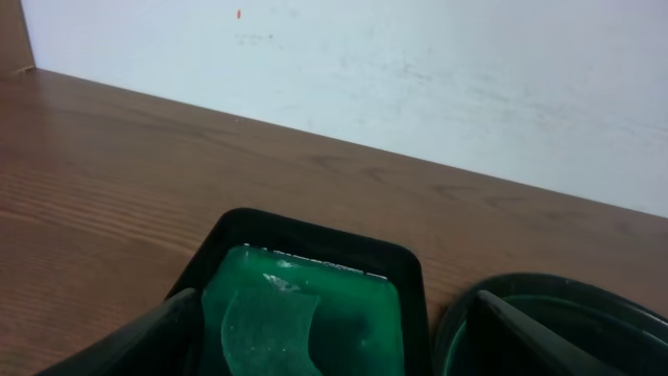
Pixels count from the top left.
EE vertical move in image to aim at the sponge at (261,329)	down
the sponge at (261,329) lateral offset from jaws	2 in left
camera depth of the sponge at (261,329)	9 in
